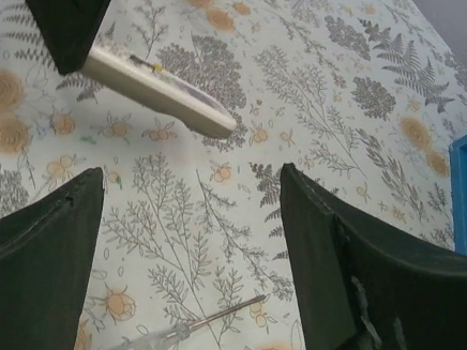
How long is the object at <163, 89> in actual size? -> Somewhere around 4.0 in.
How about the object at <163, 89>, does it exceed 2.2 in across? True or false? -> False.
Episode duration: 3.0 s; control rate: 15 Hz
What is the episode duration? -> 3.0 s
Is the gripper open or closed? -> The gripper is open, with a wide gap between its fingers.
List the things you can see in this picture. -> Patterned cloth, long pale object, screwdriver-like tool, blue item, dark gripper fingers
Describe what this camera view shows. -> The view looks down on a pale surface covered in a leafy, floral pattern, with dark gripper parts at the lower left and lower right. A long, pale object with a rounded end reaches in near a dark shape at the upper left, and a screwdriver-like tool with a clear handle and thin shaft lies at the bottom. Part of something blue shows at the right edge.
